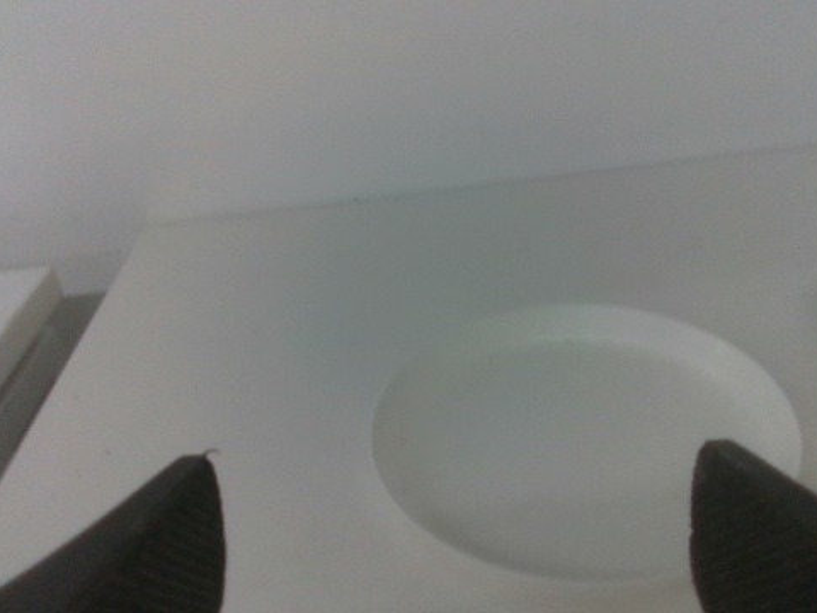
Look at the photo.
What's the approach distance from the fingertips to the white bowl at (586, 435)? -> About 20.5 cm.
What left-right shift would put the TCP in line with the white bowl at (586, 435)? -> Right: 6.6 cm.
